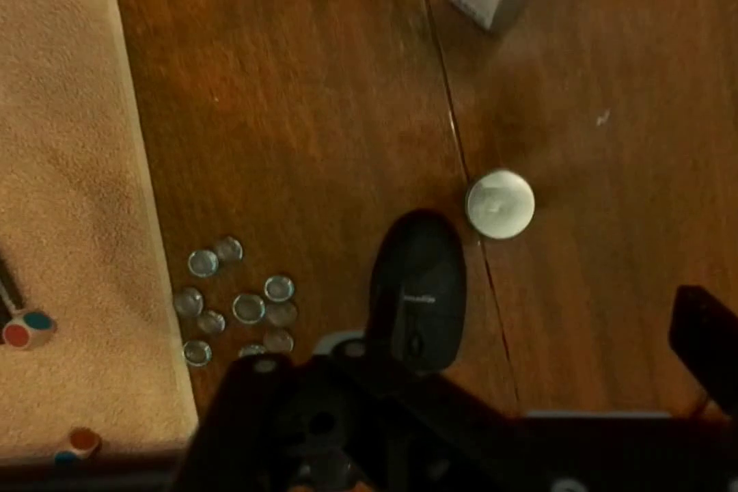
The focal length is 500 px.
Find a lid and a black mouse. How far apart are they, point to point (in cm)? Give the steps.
Lid: pixel (501, 204), depth: about 31.0 cm
Black mouse: pixel (426, 273), depth: about 30.1 cm
Offset in the image plane: about 6.2 cm
Depth offset = 31.0 - 30.1 = 0.9 cm
Total distance = sqrt(offset in the image plane^2 + depth offset^2) = sqrt(6.2^2 + 0.9^2) = 6.3 cm
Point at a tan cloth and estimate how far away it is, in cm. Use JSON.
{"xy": [67, 171], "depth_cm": 31.9}
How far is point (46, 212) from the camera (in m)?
0.33
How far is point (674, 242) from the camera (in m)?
0.33
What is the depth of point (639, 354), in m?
0.34
